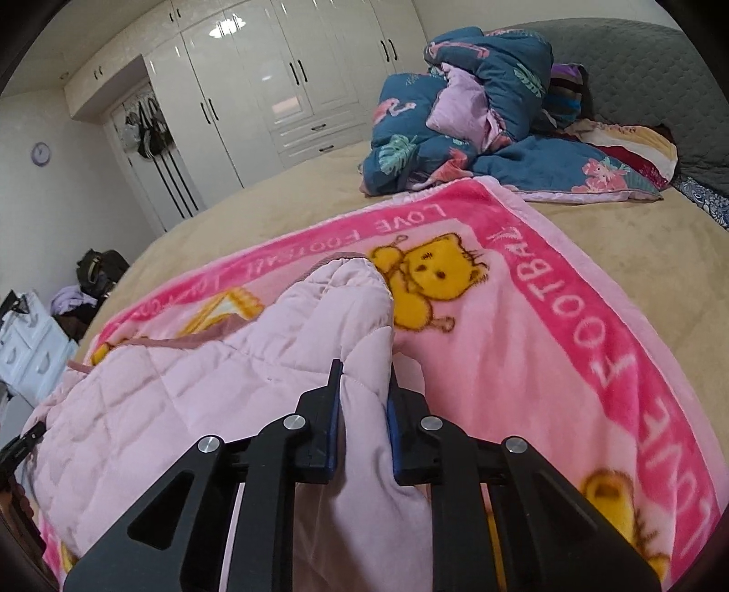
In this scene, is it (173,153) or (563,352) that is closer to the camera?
(563,352)

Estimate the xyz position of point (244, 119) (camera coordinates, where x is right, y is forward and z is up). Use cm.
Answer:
(-97.4, 181.8, 148.3)

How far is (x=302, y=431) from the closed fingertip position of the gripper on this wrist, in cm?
6.0

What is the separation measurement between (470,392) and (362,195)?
0.593m

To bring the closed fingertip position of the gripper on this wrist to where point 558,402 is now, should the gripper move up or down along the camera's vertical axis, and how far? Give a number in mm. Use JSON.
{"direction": "down", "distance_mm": 47}

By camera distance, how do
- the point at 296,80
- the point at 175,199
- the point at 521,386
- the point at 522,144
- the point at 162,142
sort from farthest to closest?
the point at 175,199
the point at 162,142
the point at 296,80
the point at 522,144
the point at 521,386

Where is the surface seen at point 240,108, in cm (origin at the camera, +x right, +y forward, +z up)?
(-100.2, 174.5, 157.1)

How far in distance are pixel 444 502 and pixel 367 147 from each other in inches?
55.65

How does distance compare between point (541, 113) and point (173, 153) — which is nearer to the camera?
point (541, 113)

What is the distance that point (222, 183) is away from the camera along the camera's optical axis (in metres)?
2.085

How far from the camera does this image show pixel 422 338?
276 mm

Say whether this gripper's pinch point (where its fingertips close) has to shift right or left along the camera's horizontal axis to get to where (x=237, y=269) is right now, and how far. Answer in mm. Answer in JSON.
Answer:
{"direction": "left", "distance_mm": 247}

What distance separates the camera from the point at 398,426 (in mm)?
76

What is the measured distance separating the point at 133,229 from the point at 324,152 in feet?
7.357

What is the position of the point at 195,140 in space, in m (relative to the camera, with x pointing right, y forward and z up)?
(-1.419, 1.781, 1.349)

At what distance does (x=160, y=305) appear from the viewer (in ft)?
1.681

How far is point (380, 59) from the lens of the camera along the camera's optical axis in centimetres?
173.2

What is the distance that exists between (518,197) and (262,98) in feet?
7.411

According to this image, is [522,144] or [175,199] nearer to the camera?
[522,144]

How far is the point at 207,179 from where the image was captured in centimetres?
202.3

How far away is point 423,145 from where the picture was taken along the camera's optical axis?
563 mm

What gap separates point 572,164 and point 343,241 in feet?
1.751

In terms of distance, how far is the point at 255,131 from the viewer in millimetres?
1909

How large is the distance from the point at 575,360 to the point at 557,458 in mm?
95

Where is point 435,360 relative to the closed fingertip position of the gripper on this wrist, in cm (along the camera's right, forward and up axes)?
(6.7, 11.8, -2.0)

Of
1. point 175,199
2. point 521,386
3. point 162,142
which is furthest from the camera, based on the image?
point 175,199

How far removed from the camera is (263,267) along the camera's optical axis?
1.610 feet
